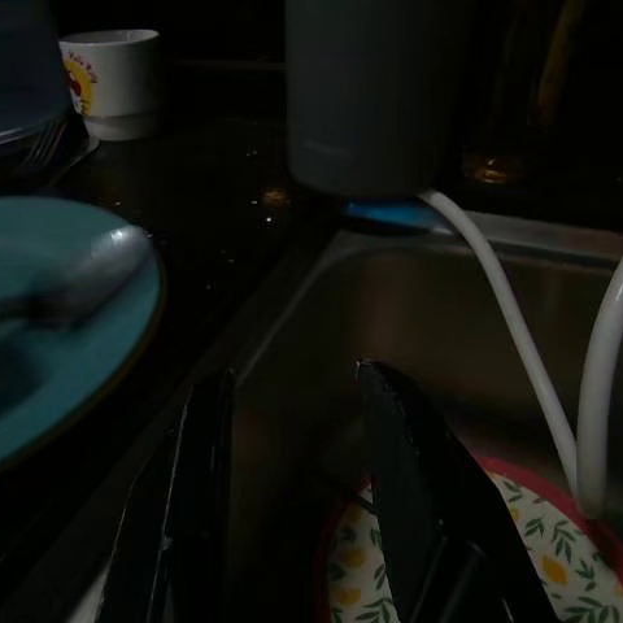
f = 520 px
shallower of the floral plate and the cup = The floral plate
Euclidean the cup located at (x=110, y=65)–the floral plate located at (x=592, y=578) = 50.8cm
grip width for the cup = 7.5cm
